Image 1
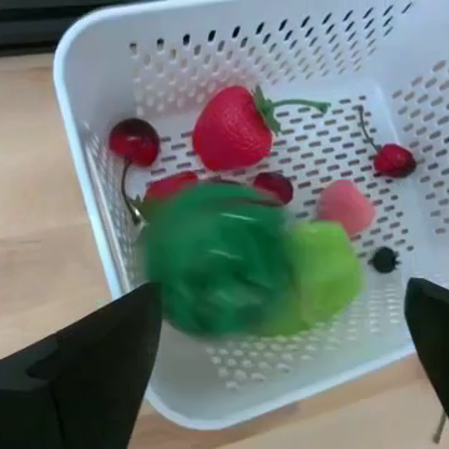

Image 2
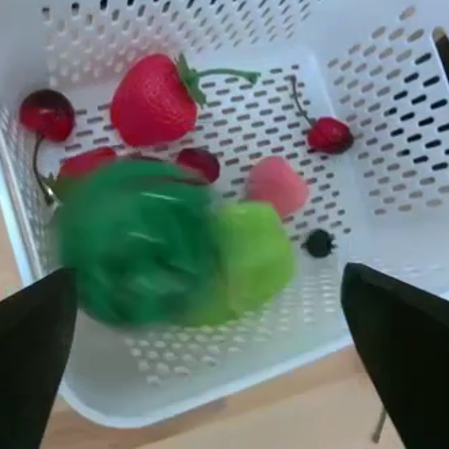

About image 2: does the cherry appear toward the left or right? left
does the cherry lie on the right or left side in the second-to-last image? left
